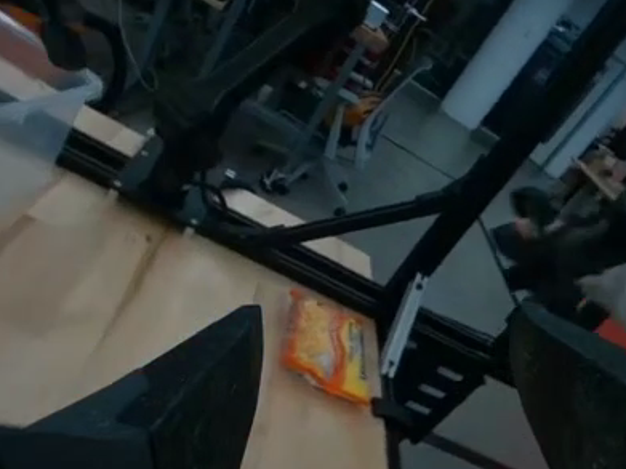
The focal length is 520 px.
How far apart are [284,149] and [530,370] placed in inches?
127.28

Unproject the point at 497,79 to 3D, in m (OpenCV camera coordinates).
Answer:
(2.019, -1.702, 5.574)

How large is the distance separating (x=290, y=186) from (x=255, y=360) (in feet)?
10.024

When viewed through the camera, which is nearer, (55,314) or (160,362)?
(160,362)

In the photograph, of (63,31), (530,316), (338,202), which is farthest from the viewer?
(338,202)

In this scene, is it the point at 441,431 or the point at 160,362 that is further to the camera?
the point at 441,431

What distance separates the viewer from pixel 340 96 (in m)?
2.869

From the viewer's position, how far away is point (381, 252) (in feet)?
9.992

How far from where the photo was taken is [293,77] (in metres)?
2.950

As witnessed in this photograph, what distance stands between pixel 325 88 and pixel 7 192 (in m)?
2.450

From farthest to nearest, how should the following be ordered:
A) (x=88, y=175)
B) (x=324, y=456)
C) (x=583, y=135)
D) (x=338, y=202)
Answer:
(x=583, y=135) → (x=338, y=202) → (x=88, y=175) → (x=324, y=456)

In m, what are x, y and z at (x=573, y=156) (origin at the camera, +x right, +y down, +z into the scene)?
(2.851, -0.858, 5.487)

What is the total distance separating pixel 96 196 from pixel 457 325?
601 millimetres

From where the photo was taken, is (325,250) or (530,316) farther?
(325,250)

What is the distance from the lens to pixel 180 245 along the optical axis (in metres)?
0.697

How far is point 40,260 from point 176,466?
0.559 m

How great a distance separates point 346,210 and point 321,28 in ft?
8.357

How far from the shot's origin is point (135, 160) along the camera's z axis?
0.743 m

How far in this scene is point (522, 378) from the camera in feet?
0.313

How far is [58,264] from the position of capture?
56.3 centimetres

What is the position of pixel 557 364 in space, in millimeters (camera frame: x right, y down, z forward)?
(40, 21, 82)

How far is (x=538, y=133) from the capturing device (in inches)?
25.18

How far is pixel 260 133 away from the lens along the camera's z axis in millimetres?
3282
